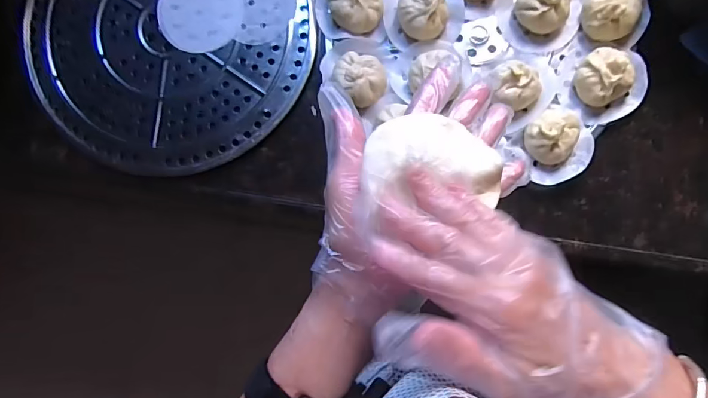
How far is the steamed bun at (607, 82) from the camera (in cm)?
46.1
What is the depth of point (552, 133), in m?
0.44
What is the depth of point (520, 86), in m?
0.45
